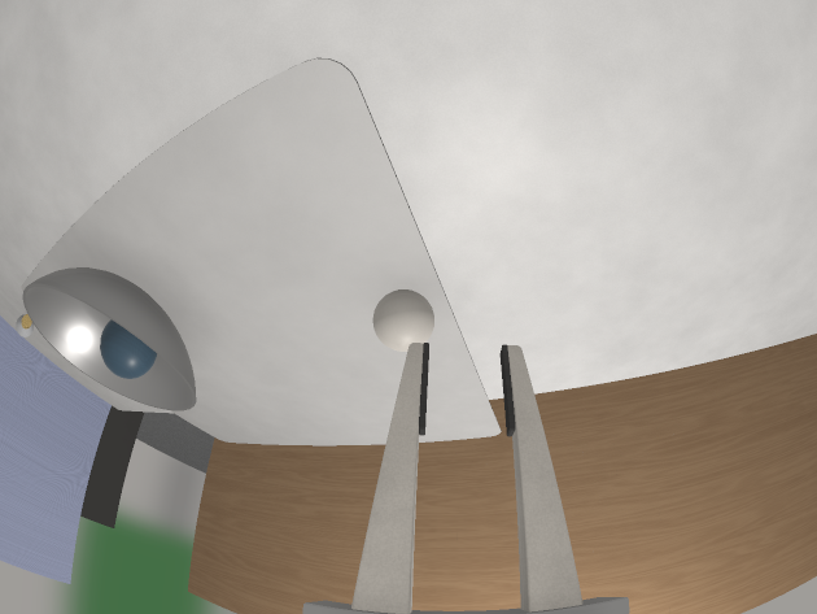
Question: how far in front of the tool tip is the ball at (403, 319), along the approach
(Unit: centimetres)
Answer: approx. 4 centimetres

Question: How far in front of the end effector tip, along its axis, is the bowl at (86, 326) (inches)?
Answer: approx. 2 inches

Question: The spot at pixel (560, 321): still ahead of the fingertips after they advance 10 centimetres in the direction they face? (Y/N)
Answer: N

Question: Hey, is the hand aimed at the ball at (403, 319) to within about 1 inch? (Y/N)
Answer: N

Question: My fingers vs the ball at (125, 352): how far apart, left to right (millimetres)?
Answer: left: 262 millimetres

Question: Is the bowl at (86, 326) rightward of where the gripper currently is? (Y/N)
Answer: N

